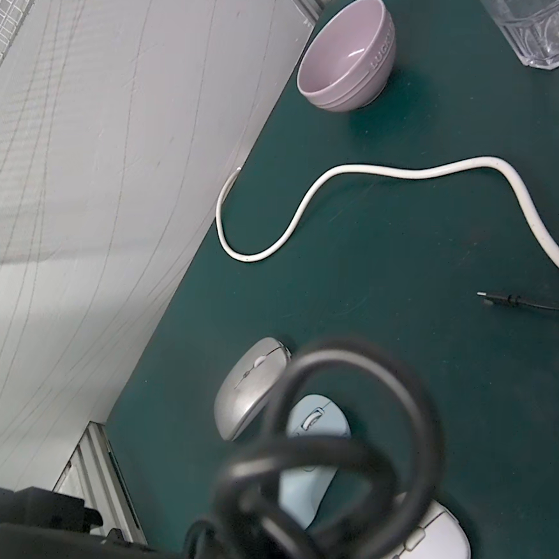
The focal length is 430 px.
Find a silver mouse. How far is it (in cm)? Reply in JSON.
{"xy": [253, 376], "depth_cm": 43.5}
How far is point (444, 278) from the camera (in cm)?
35.1
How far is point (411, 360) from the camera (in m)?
0.343
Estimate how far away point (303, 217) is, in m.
0.518
